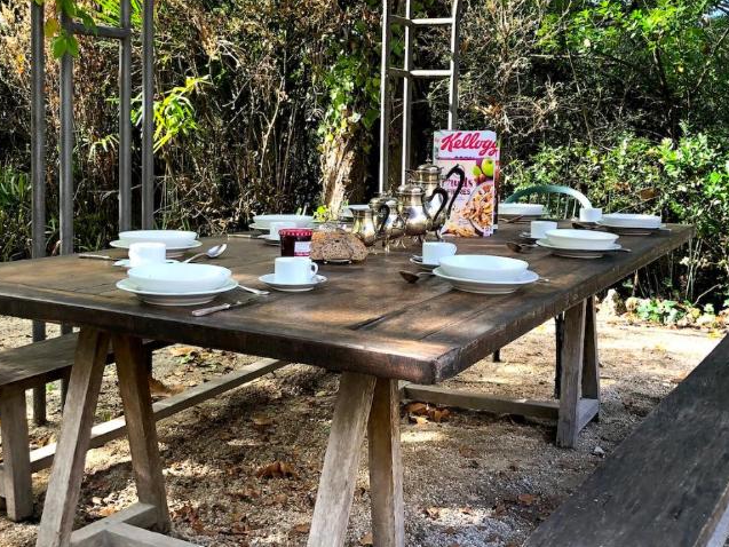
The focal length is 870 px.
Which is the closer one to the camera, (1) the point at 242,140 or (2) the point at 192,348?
(2) the point at 192,348

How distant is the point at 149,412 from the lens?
2.38m

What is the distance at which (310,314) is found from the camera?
177 cm

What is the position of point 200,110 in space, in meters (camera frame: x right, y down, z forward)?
(-1.15, -1.15, 6.03)

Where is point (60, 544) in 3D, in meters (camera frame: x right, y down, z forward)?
(-0.72, 0.64, 2.10)

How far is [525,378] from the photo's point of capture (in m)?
4.15

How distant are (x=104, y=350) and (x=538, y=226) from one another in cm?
146

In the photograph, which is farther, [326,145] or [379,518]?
[326,145]

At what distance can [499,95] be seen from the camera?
6.15 meters

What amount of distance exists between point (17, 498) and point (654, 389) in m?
2.73

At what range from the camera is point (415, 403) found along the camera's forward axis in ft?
12.0

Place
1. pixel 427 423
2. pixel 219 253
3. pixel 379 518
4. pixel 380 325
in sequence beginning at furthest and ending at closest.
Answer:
pixel 427 423
pixel 219 253
pixel 379 518
pixel 380 325

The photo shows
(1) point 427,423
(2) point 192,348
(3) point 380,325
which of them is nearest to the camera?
(3) point 380,325

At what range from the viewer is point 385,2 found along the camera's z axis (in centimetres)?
397

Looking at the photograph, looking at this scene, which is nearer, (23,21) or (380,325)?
(380,325)

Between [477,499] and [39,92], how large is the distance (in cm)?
196

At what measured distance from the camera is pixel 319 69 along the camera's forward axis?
581 cm

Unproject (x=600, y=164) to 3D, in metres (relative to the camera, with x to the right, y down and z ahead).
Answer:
(1.58, -0.73, 5.78)

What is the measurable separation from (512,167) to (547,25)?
107 centimetres

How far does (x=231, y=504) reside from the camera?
262cm

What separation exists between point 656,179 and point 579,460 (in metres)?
3.00

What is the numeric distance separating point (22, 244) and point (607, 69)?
174 inches

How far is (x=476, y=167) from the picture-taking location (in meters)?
2.70
